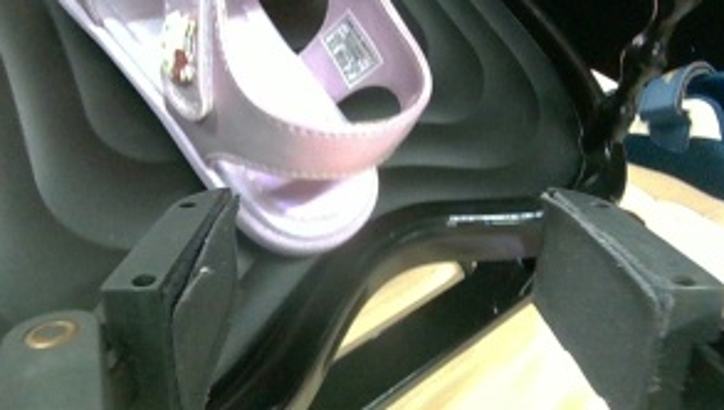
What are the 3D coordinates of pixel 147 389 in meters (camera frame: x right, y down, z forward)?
(-0.030, 0.025, 0.073)

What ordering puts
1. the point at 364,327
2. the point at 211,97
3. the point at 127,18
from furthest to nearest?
the point at 364,327 > the point at 127,18 > the point at 211,97

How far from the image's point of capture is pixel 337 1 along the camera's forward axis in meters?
0.16

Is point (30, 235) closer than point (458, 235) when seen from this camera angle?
Yes

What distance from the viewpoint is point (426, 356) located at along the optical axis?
0.26 metres

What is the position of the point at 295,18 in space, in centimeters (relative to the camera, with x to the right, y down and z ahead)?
(-2.7, -7.6, 21.6)

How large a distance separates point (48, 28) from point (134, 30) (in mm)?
35

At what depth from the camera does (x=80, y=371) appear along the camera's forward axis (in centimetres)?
6.1

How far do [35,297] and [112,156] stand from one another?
4.7 centimetres

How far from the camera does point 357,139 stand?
0.13 meters

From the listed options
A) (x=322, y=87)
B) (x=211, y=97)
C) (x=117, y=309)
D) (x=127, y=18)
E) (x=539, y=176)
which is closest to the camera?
(x=117, y=309)

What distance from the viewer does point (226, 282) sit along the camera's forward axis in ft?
0.32

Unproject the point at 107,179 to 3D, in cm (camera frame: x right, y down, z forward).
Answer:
(-7.8, -0.8, 16.0)

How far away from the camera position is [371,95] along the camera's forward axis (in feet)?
0.57

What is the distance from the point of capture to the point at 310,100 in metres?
0.18

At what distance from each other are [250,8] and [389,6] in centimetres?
5.8

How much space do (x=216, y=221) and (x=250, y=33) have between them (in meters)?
0.11

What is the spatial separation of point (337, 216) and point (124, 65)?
80 mm

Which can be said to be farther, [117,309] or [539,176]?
[539,176]

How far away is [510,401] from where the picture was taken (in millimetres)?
264

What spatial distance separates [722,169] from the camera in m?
0.30

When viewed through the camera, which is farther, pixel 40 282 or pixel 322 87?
pixel 322 87

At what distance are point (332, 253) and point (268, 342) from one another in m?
0.03
